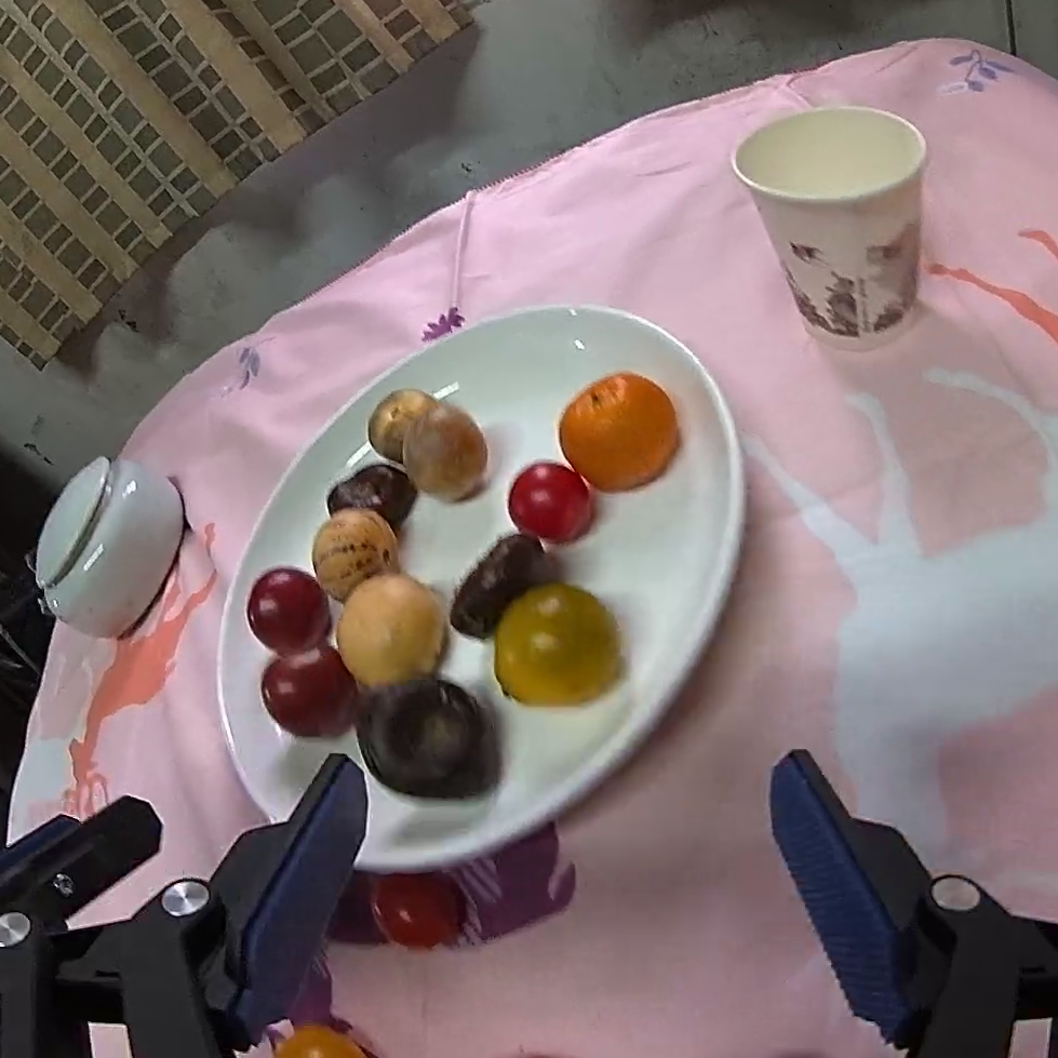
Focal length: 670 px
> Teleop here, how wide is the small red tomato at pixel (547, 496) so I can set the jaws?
~3.1 cm
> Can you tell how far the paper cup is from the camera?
~17.8 cm
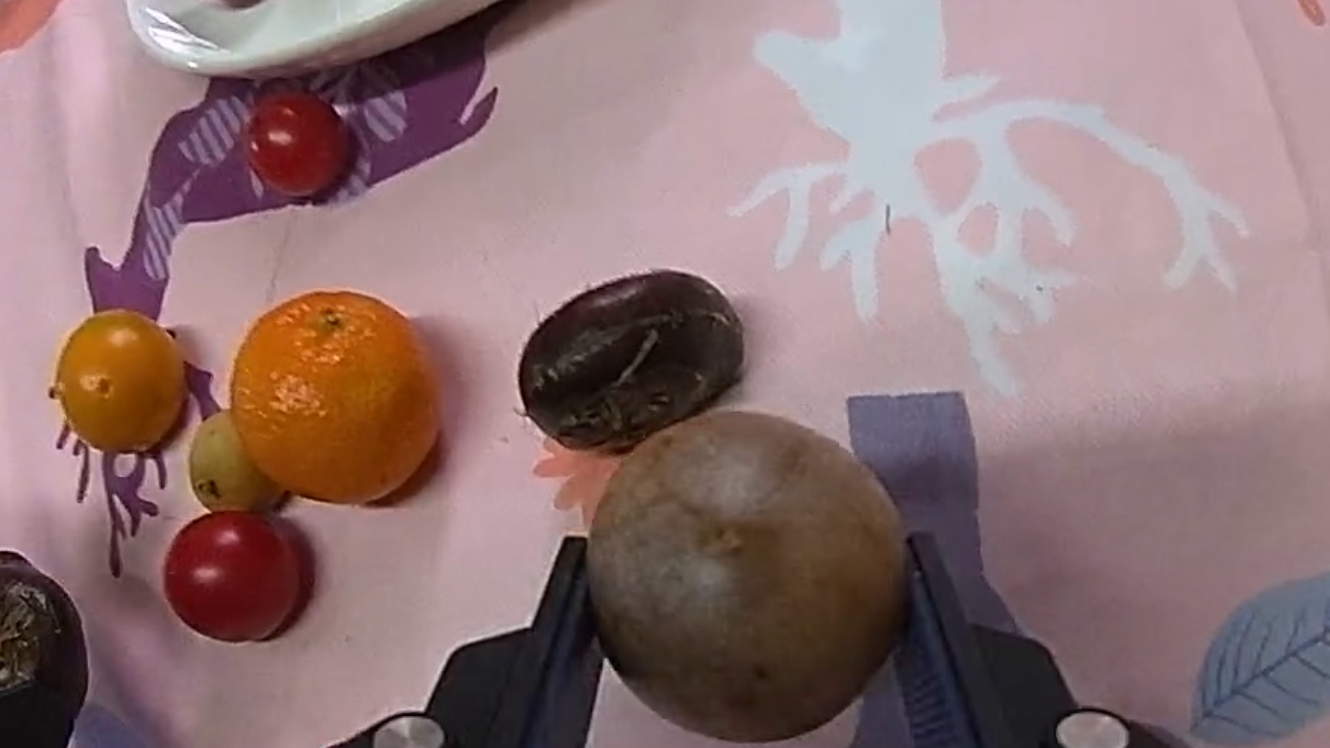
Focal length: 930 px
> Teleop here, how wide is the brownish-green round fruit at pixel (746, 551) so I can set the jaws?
~3.8 cm
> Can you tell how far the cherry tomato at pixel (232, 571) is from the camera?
~17.5 cm
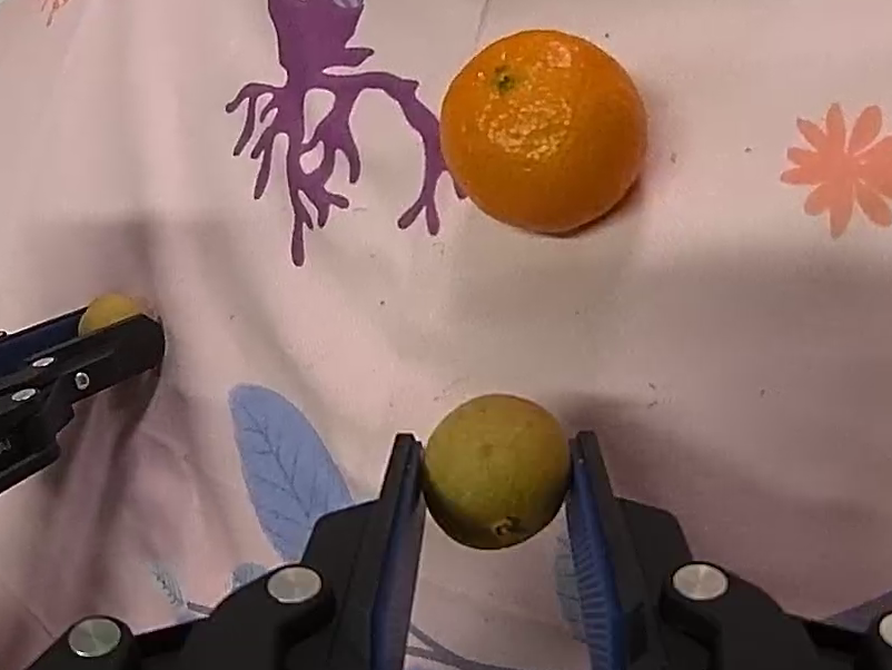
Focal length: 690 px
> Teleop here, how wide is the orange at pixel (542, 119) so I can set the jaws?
~4.6 cm
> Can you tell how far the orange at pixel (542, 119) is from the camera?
~13.8 cm
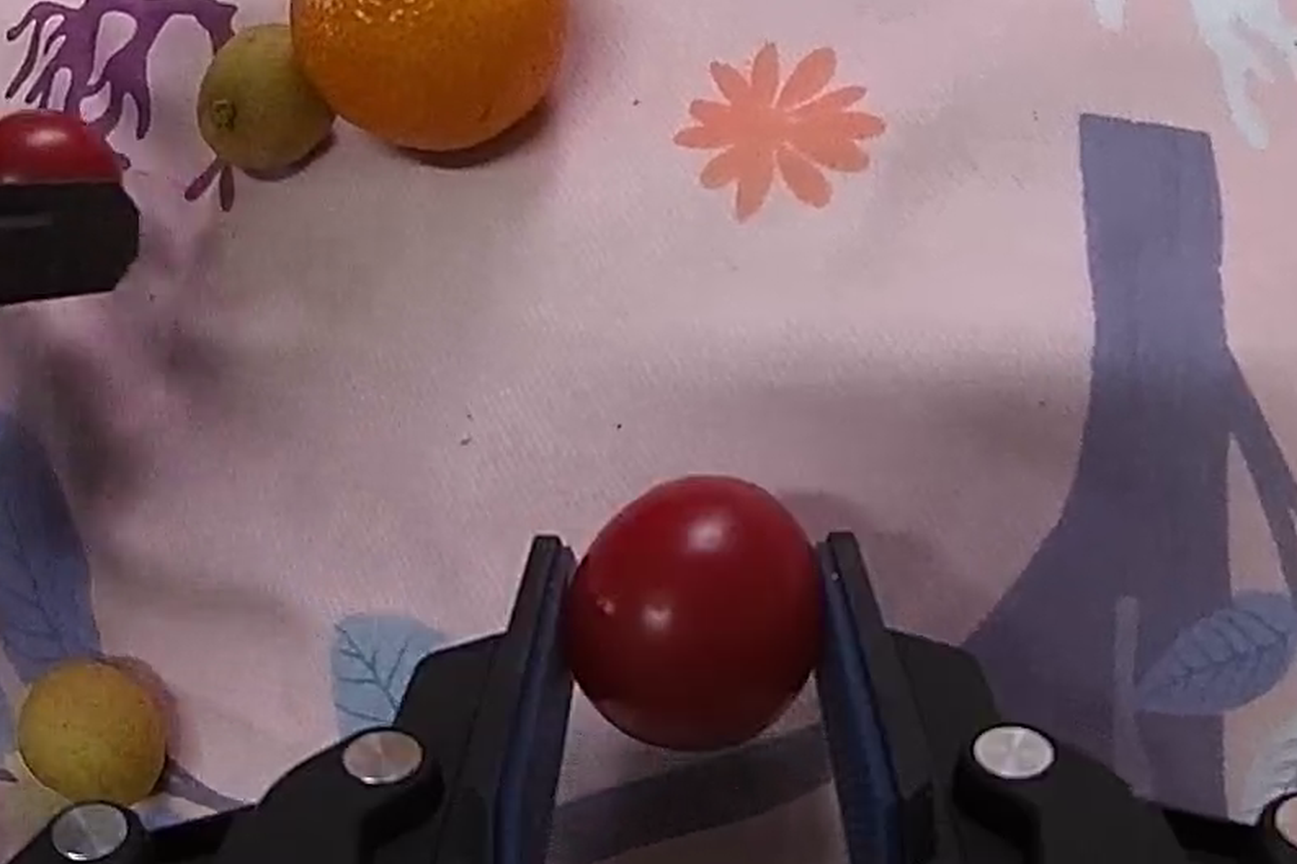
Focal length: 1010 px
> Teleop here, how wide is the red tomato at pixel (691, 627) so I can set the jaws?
~2.8 cm
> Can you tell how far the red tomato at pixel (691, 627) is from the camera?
~10.1 cm
